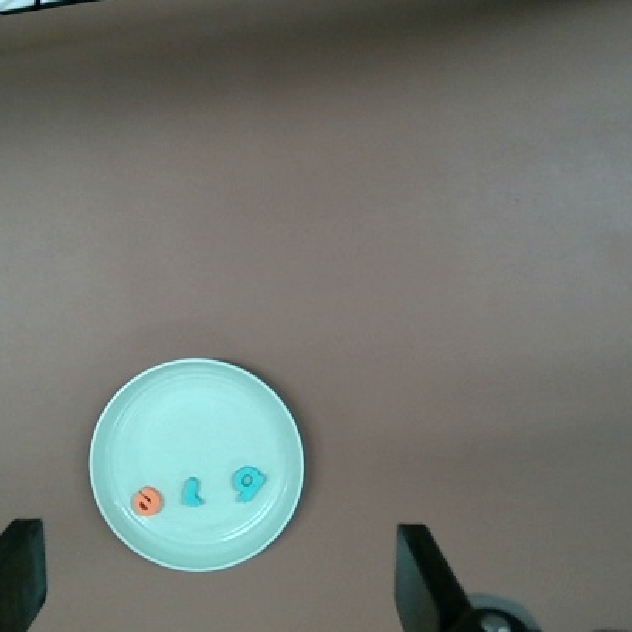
For the fingers to line up with the blue plate located at (197, 467), the hand should shift 0.050 meters left.
The remaining forward travel before the fingers are even with the blue plate located at (197, 467) is 0.396 meters.
